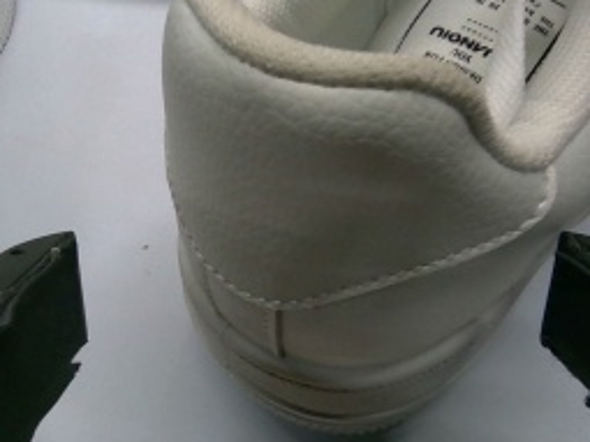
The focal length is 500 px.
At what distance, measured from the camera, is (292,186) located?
0.07 metres

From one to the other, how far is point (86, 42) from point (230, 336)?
0.20 metres

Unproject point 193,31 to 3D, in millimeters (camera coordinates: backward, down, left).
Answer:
(-72, -27, 15)

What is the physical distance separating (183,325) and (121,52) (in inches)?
5.78

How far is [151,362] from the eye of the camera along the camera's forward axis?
0.15 meters

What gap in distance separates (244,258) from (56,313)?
3.1 centimetres

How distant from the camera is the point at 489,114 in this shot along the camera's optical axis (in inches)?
2.77

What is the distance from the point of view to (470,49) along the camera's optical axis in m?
0.13

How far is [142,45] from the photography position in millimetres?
239

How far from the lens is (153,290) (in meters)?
0.16

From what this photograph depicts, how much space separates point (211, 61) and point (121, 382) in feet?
0.37

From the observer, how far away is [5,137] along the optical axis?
207mm

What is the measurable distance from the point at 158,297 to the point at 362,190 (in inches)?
4.32

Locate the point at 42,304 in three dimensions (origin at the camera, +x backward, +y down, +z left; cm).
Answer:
(-7.5, 1.3, 3.9)

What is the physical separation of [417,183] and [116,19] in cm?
23.2

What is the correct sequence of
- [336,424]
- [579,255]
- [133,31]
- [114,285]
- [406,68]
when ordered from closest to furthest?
[406,68], [579,255], [336,424], [114,285], [133,31]

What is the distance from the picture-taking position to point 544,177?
83 millimetres

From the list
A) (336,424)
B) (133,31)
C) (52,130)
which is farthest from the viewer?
(133,31)

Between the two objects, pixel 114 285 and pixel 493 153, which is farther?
pixel 114 285

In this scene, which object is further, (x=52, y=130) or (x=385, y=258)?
(x=52, y=130)

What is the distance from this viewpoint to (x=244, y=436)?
5.45 inches

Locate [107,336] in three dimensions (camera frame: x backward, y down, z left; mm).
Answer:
(-155, 36, 59)
